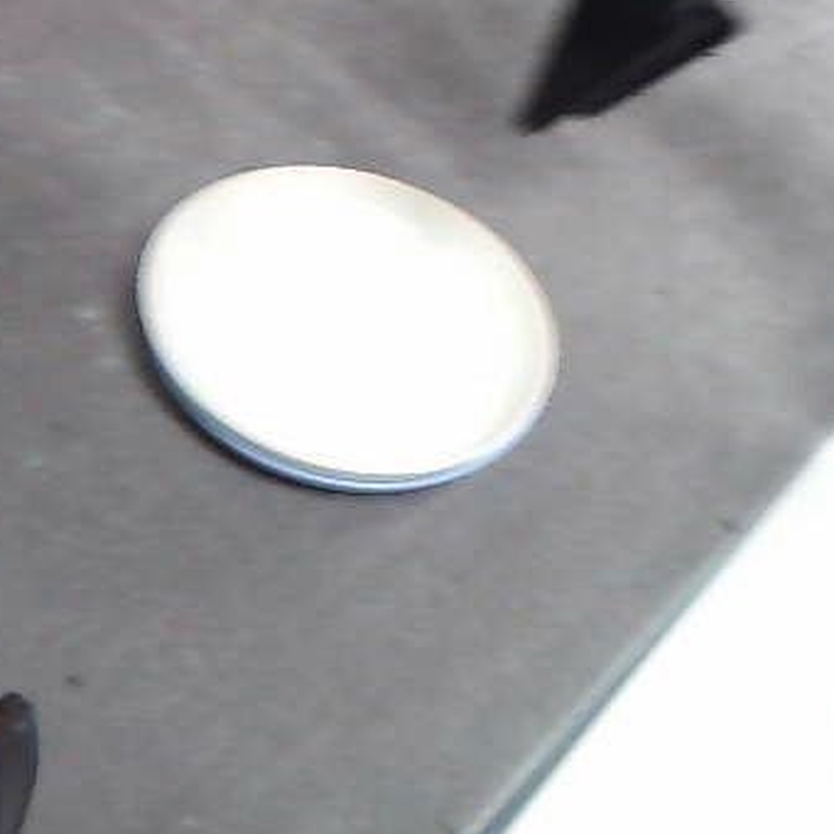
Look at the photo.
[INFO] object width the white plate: 8.2 inches
